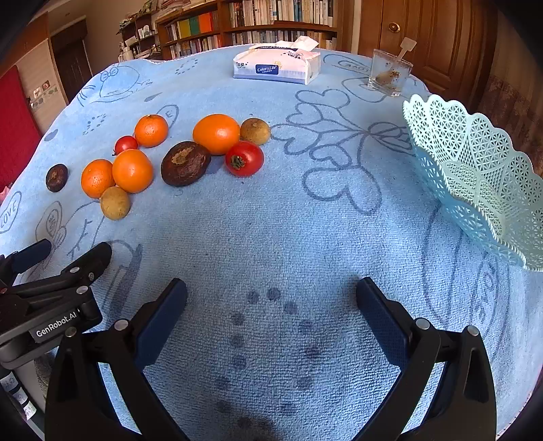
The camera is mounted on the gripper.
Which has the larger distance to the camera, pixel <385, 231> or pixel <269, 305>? pixel <385, 231>
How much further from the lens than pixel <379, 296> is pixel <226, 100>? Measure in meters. 0.151
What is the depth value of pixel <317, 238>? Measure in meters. 0.125
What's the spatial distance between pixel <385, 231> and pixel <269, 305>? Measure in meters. 0.087
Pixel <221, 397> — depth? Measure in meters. 0.071
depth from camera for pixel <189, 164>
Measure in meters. 0.142
